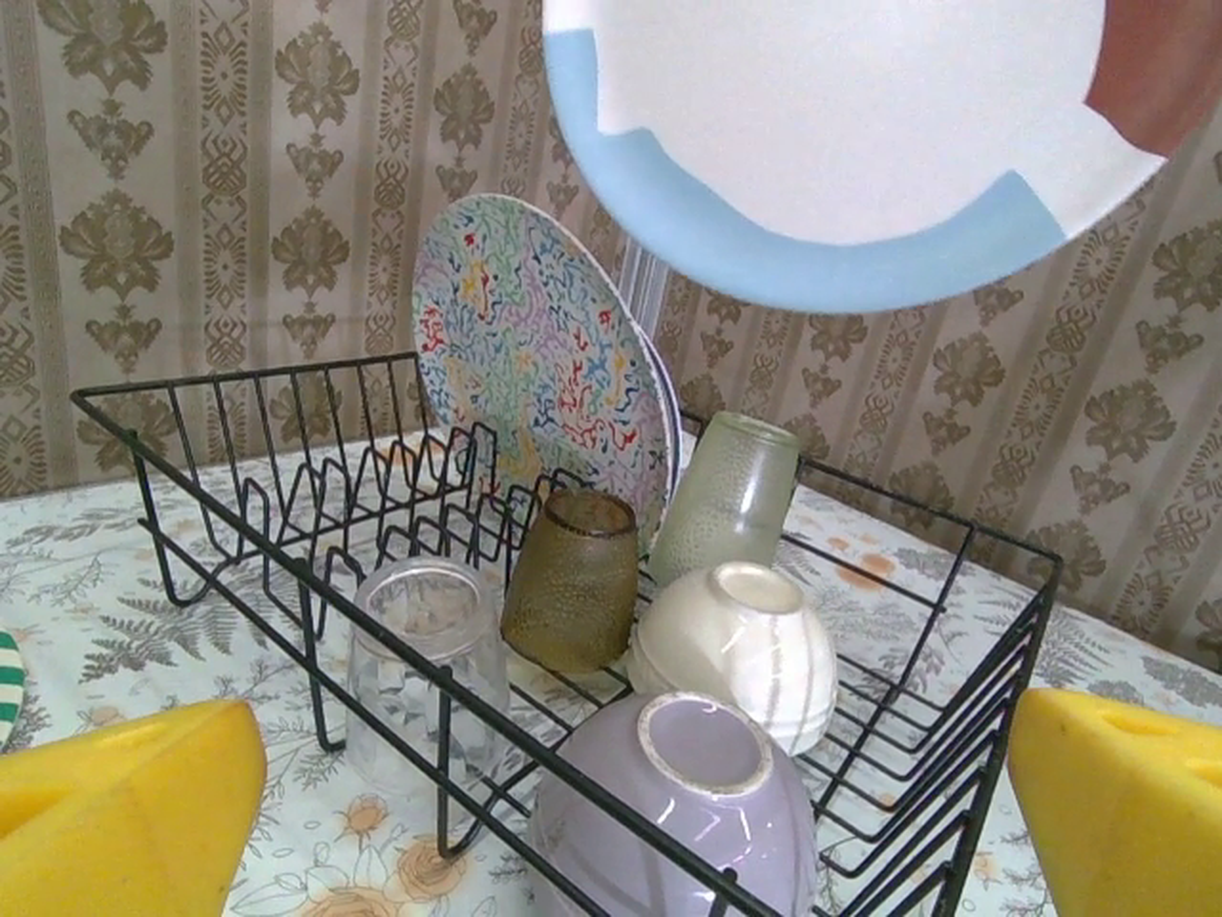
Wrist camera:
width check, the amber cup at pixel <569, 600> vs 1 inch: is it wider
Answer yes or no. Yes.
Looking at this picture, how long is the amber cup at pixel <569, 600>, in inches? 3.8 inches.
If I'm looking through this camera, how far away is the green-striped plate, in inches? 13.7 inches.
Which has the larger depth value, the lilac bowl at pixel <684, 755> or the amber cup at pixel <569, 600>? The amber cup.
